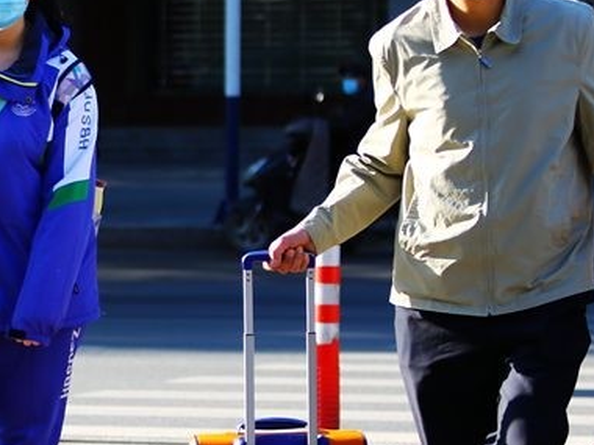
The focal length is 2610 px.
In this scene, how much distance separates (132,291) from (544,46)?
12463 millimetres

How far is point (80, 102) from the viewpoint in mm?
6831

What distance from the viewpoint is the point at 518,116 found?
6.24 meters

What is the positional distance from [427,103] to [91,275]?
1128 mm

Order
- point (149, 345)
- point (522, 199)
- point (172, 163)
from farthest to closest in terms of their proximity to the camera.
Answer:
1. point (172, 163)
2. point (149, 345)
3. point (522, 199)

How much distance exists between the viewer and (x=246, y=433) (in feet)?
20.7

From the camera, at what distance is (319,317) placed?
1056 cm

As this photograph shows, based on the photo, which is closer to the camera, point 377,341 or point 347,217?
point 347,217

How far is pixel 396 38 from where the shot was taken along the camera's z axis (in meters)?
6.39

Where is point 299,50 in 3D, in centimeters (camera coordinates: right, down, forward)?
(3, -211, 3213)

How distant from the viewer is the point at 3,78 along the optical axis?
266 inches

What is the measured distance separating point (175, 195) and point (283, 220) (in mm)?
5738

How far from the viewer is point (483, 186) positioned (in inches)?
246

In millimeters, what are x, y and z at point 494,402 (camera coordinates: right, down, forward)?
(488, 444, 6432)

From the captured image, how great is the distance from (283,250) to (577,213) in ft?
2.37

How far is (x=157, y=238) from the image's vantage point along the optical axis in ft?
72.2

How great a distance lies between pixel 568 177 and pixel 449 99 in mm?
346

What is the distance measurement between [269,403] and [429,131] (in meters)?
5.60

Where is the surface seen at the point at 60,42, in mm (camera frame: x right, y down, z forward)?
(-628, -477, 6924)

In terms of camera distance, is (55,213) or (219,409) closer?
(55,213)

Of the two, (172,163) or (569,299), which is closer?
(569,299)

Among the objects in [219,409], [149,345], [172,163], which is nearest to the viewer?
[219,409]

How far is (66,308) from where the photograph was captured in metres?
6.68
